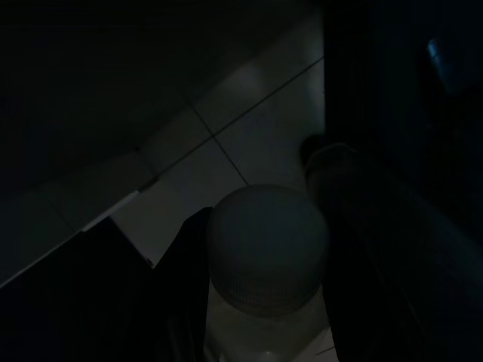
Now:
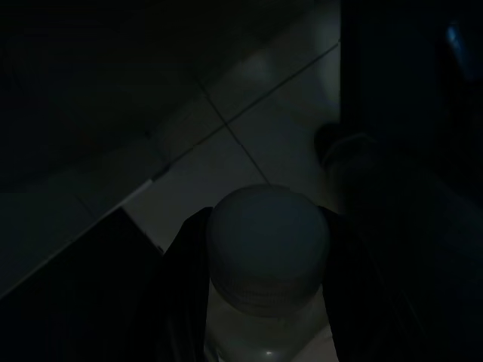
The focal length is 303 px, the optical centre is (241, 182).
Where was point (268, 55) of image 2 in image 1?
[253, 69]
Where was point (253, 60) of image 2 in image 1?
[239, 74]
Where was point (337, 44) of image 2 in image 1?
[321, 60]
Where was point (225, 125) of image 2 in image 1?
[212, 137]
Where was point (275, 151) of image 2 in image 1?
[262, 162]
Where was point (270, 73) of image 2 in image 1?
[256, 87]
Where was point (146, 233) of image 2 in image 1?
[135, 244]
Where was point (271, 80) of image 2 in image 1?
[257, 93]
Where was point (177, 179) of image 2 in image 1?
[166, 191]
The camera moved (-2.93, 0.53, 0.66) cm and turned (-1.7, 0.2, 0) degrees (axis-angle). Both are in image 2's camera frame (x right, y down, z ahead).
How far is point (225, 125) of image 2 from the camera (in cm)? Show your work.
Match in image 1: (212, 137)
Lens distortion: small
With the camera's turn undone = (212, 137) rotated by (1.7, -0.2, 0) degrees = (211, 128)
Shift in x = 211 - 225 = -14 px
Pixels from centre = 211 - 241 = -30 px
Depth = (focal length × move right - pixels from centre × move ahead) / shift = (303 × (-2.93) - (-30) × 0.66) / (-14) = (-887.79 - (-19.8)) / (-14) = -867.99 / (-14) = 62.0 cm
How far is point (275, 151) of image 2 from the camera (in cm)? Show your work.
Match in image 1: (262, 162)
Lens distortion: small
With the camera's turn undone = (262, 162) rotated by (1.7, -0.2, 0) degrees = (261, 153)
Shift in x = 261 - 275 = -14 px
Pixels from centre = 261 - 241 = 20 px
Depth = (focal length × move right - pixels from centre × move ahead) / shift = (303 × (-2.93) - 20 × 0.66) / (-14) = (-887.79 - 13.2) / (-14) = -900.99 / (-14) = 64.4 cm
